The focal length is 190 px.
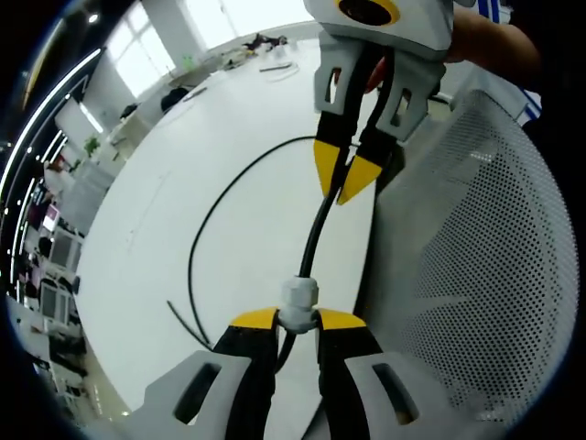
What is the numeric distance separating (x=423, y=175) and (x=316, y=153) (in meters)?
0.137

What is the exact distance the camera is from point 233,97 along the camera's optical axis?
649mm

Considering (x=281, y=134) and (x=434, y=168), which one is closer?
(x=434, y=168)

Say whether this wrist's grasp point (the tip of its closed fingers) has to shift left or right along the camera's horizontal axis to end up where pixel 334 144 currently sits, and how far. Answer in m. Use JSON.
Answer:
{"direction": "right", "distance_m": 0.023}

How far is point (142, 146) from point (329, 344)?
3.839 ft

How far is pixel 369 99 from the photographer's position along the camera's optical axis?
448 millimetres

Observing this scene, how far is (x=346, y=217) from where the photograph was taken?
298 mm

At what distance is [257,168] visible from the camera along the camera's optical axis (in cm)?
39.5

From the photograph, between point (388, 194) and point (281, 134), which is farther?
point (281, 134)

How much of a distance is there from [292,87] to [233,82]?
18.11 inches

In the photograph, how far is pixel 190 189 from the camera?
1.383 ft

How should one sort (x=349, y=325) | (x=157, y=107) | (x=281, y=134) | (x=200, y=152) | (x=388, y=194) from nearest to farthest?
(x=349, y=325) < (x=388, y=194) < (x=281, y=134) < (x=200, y=152) < (x=157, y=107)

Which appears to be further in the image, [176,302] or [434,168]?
[176,302]

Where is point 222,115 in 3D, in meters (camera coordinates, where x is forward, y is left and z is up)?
(0.581, 0.262, 0.381)

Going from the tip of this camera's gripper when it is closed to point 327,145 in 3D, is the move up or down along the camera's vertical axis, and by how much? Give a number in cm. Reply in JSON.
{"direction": "up", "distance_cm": 11.3}

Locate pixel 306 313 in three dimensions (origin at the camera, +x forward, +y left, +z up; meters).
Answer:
(0.099, -0.005, -0.051)

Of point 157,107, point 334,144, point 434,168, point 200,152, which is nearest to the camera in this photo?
point 334,144

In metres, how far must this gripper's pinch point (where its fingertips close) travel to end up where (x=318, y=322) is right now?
0.020

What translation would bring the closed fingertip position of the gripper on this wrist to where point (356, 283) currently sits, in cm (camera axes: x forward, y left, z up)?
(13.2, -7.9, -2.6)

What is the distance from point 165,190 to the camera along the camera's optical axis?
1.496 ft

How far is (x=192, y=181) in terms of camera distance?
0.436 meters

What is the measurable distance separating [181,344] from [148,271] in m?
0.191

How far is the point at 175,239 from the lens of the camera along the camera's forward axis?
1.180ft

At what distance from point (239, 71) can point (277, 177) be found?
103.2 centimetres

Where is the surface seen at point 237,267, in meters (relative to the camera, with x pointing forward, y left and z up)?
(0.299, 0.095, -0.073)

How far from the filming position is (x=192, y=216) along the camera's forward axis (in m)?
0.376

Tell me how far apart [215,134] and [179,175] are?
0.558ft
